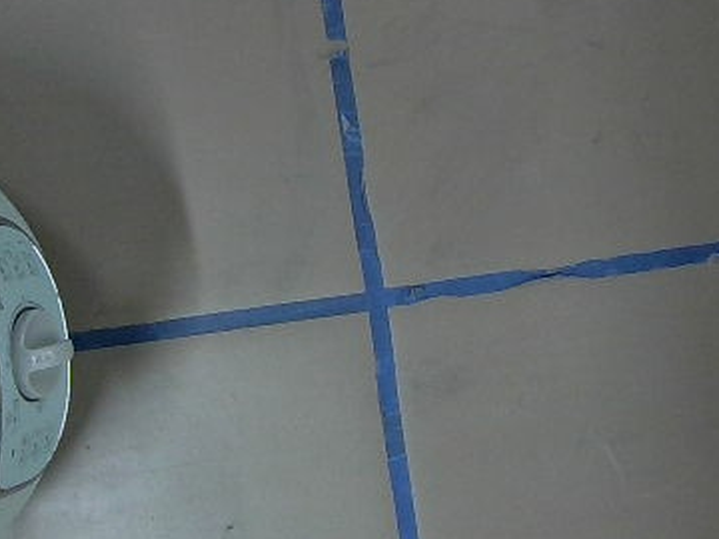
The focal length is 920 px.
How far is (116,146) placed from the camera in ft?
1.557

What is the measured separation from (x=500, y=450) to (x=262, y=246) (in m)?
0.163

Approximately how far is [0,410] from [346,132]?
8.22 inches

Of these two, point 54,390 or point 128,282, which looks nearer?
point 54,390

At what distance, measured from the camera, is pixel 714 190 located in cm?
46.6

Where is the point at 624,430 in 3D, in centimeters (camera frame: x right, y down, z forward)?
(13.8, 8.4, 47.9)

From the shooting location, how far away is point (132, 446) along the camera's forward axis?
0.489m

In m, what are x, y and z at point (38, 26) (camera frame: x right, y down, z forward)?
(-0.162, -0.123, 0.470)

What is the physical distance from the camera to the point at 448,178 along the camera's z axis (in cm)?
47.0

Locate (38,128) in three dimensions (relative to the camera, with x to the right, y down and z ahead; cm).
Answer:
(-16.3, -7.2, 47.5)

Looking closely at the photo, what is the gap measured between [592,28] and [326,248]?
0.175 meters

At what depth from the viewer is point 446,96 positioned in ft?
1.530

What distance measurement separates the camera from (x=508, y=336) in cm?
47.7

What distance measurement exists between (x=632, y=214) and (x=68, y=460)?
0.319 metres

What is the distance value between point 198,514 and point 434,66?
0.263m

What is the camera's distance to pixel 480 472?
1.589ft

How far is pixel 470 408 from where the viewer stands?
0.481m

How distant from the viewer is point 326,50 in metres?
0.466

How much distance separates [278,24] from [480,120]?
0.113 metres

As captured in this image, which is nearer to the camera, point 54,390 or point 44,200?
point 54,390
